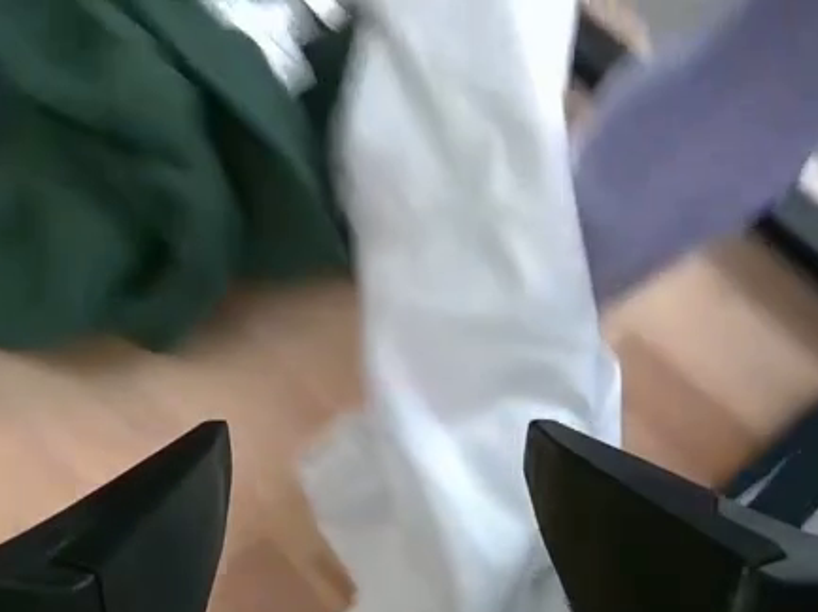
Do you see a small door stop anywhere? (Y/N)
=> N.
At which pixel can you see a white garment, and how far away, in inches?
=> (471, 284), 8.2 inches
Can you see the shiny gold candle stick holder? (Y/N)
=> N.
